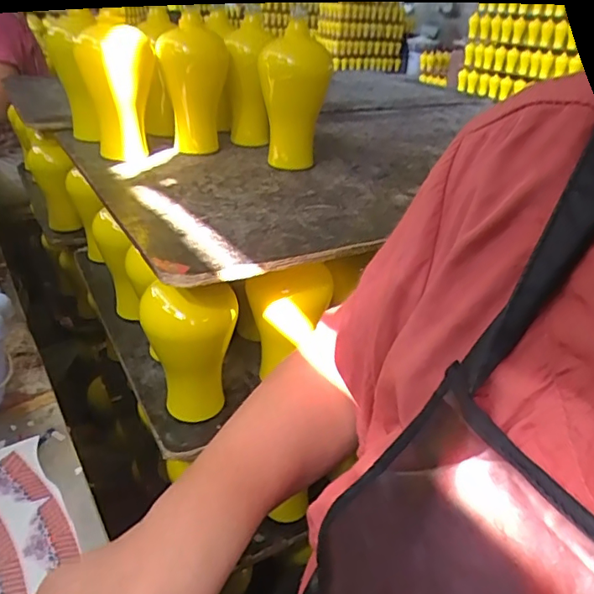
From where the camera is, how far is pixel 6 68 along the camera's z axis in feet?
4.620

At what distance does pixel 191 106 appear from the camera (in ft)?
2.810

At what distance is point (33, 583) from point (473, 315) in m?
0.363

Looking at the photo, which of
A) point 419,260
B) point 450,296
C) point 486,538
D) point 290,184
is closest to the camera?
point 486,538

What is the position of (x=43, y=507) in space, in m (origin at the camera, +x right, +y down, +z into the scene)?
(-0.209, 0.173, 0.430)

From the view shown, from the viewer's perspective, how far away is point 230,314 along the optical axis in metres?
0.563

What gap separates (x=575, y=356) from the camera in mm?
190

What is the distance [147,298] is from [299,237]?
0.579 feet

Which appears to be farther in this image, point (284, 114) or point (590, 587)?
point (284, 114)

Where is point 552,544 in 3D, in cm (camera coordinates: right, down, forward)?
(8.2, 8.0, 16.8)

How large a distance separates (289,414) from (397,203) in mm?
385

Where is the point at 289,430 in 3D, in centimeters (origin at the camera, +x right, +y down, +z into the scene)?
(-0.5, 9.1, 35.4)

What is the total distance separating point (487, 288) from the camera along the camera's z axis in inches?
8.86

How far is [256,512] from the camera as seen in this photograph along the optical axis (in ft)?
1.032

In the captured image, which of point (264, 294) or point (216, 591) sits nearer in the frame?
point (216, 591)

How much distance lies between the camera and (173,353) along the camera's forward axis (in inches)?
21.01

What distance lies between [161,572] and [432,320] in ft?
0.624

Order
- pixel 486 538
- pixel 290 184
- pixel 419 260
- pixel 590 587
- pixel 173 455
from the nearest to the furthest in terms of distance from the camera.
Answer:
pixel 590 587
pixel 486 538
pixel 419 260
pixel 173 455
pixel 290 184

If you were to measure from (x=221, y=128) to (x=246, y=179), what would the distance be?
0.942 ft

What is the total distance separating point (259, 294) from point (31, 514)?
0.972 ft

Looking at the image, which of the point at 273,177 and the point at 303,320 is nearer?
the point at 303,320

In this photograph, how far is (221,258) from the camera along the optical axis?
0.493 m

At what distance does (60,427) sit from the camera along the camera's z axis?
1.675 ft
